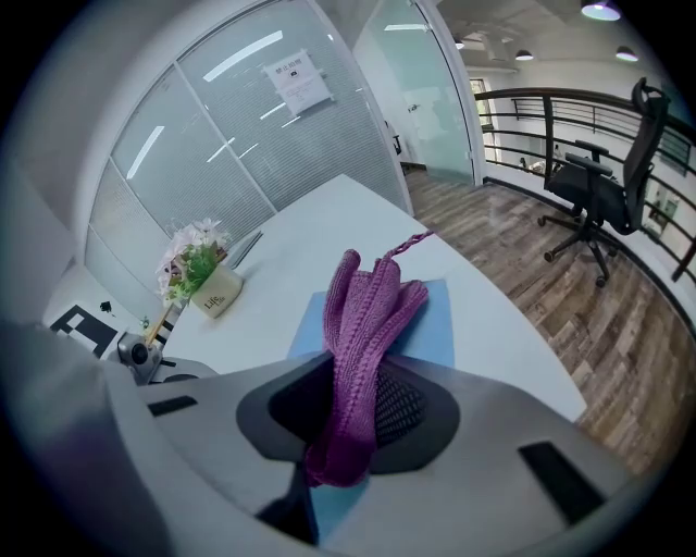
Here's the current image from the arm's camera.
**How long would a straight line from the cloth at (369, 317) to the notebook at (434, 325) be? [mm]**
51 mm.

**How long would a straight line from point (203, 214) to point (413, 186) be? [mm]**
2541 mm.

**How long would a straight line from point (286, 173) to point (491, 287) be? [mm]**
1476 mm.

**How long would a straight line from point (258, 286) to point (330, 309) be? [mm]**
272 mm.

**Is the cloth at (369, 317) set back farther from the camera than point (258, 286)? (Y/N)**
N.

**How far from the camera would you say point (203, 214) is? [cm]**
114.4 cm.

